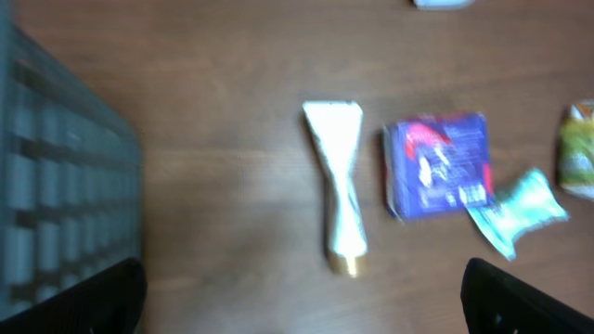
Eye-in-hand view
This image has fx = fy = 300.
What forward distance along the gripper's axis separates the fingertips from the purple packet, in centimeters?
Approx. 27 centimetres.
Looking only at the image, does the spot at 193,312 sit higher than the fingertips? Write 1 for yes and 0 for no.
0.
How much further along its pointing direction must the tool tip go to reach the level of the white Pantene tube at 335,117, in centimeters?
Approx. 30 centimetres.
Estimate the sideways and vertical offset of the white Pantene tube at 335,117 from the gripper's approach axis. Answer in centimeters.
5 centimetres to the right, then 4 centimetres down.
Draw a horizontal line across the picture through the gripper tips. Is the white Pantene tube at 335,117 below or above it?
Above.
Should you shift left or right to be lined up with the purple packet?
Right.
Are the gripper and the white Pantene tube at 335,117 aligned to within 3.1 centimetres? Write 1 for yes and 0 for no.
0
